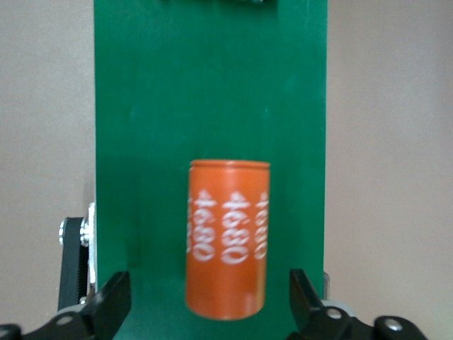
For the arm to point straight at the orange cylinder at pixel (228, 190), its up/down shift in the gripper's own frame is 5.6 centimeters up.
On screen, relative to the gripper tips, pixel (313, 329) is lower.
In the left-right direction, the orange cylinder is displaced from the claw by 1.0 centimeters right.
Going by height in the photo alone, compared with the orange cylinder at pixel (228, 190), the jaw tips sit lower.
